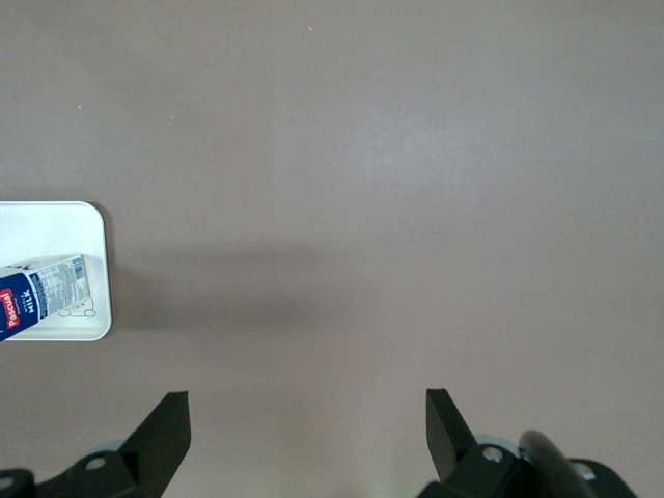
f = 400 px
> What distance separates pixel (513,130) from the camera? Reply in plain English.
Pixel (513,130) appears at a camera distance of 58.2 cm.
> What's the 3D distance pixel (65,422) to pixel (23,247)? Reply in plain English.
Measured in 3D, the distance from pixel (65,422) to pixel (23,247) is 30.1 cm.
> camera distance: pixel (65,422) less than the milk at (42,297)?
No
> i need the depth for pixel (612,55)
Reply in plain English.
In this image, the depth of pixel (612,55) is roughly 56.3 cm.
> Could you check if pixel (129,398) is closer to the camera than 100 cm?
Yes
